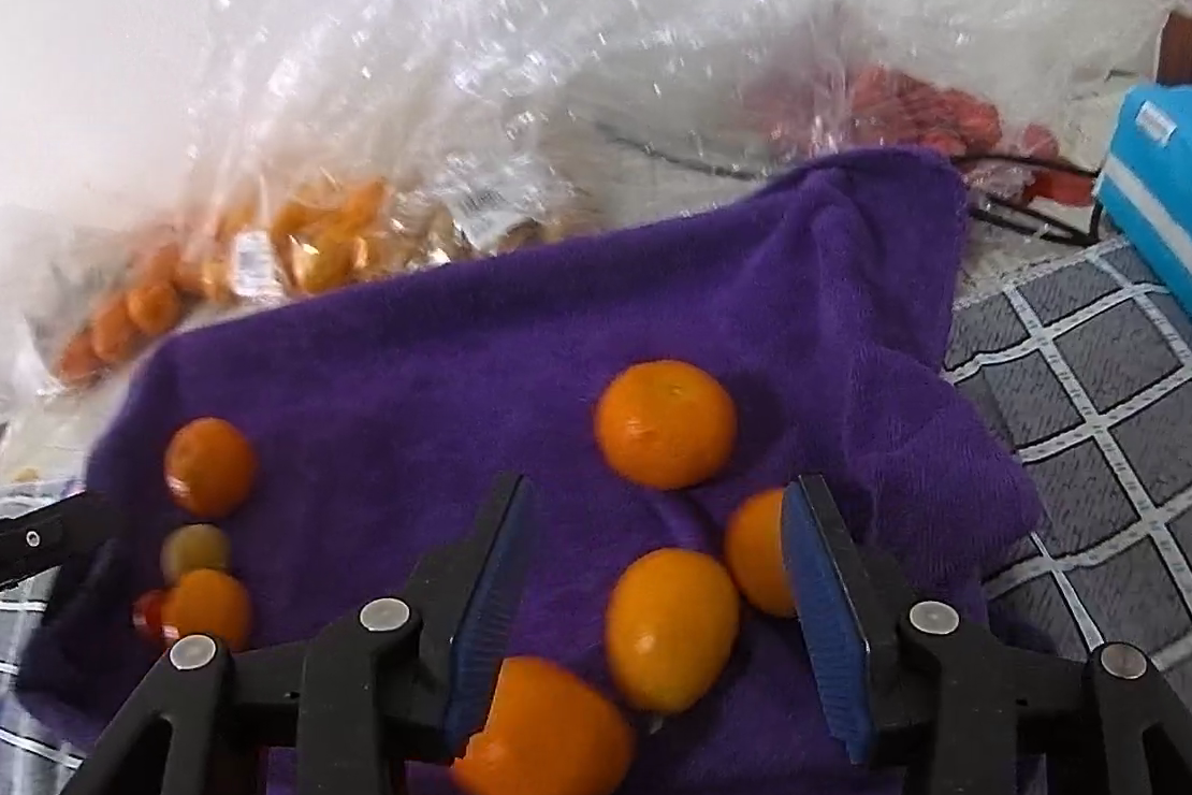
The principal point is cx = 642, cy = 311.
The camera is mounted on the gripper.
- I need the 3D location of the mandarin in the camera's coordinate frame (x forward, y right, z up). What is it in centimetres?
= (18.3, 0.3, -2.8)
